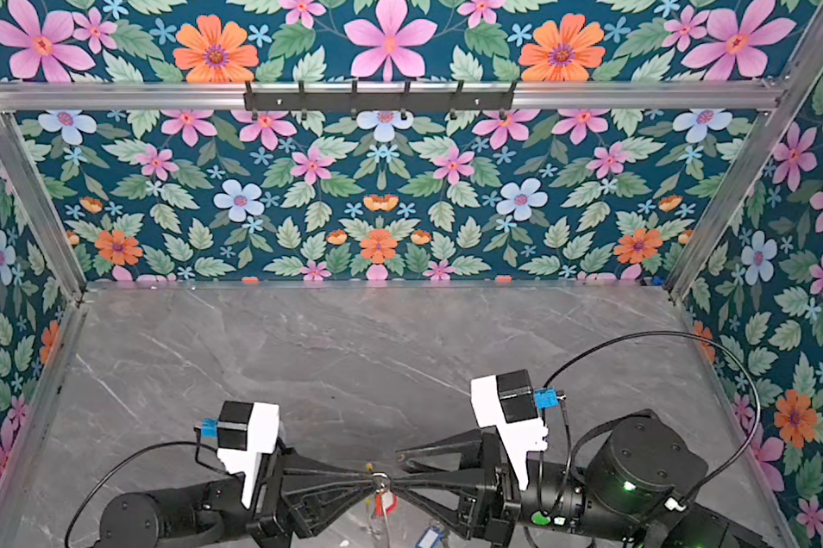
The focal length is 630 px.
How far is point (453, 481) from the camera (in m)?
0.510
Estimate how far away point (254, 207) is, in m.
1.131
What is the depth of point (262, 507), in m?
0.524
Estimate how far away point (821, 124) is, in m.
0.906
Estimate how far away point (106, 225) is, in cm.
115.7
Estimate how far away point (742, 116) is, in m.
0.990
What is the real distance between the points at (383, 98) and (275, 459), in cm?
60.6
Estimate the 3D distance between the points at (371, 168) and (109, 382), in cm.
58.0
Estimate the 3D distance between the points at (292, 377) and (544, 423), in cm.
64.4
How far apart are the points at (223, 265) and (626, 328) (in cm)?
76.9
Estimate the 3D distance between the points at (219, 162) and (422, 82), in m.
0.356
